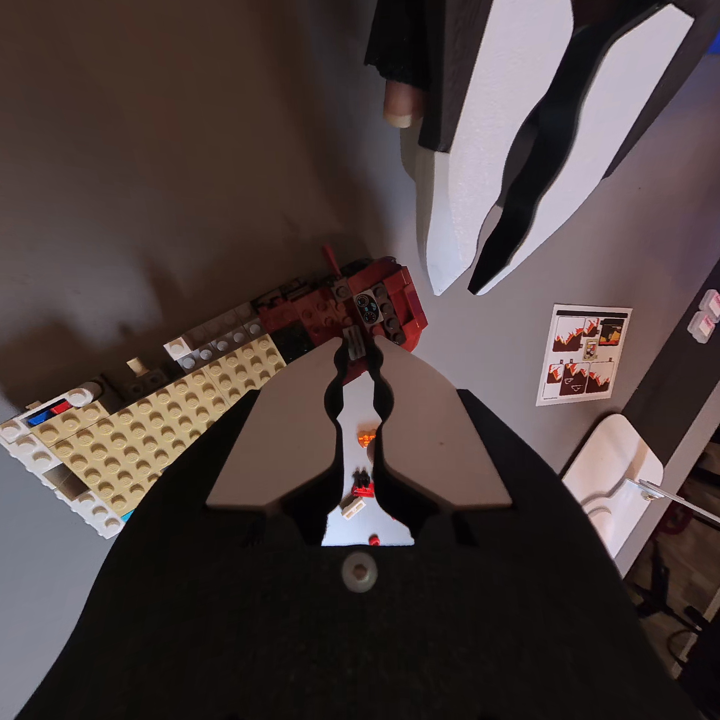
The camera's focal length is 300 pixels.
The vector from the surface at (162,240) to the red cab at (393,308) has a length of 11 cm.
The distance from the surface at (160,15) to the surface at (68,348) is 14 cm.
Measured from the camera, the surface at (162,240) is 14 cm away.
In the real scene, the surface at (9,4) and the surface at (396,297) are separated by 17 cm, point to point.
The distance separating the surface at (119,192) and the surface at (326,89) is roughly 11 cm.
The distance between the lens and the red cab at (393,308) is 14 cm.
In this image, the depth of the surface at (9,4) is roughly 11 cm.
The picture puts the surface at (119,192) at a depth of 13 cm.
